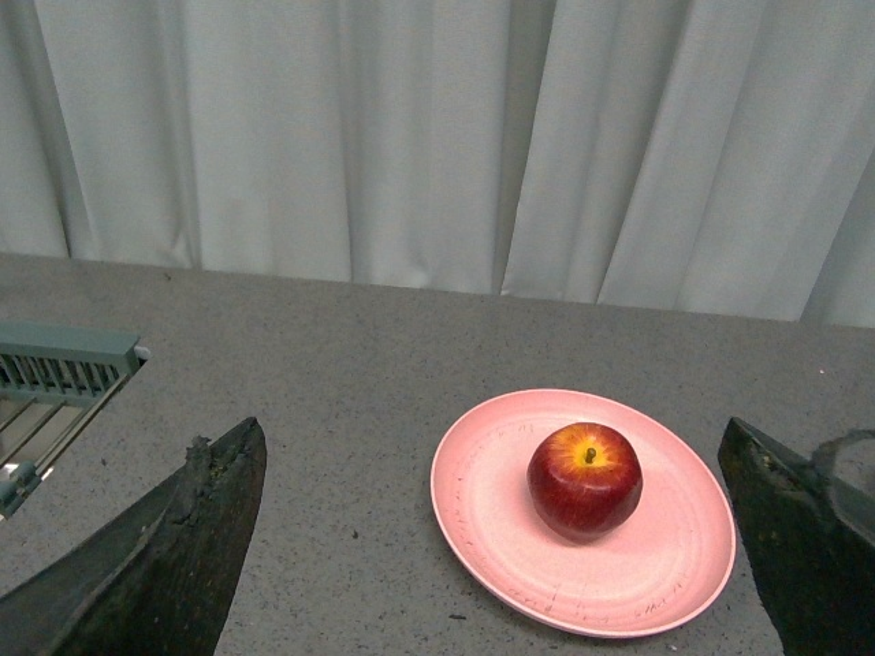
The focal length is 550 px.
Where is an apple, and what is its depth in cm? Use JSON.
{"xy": [584, 477], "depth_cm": 37.3}
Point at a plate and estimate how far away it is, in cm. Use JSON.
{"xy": [639, 581], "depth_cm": 38.2}
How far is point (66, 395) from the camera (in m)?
0.629
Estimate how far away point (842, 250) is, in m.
0.672
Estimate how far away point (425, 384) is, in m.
0.566
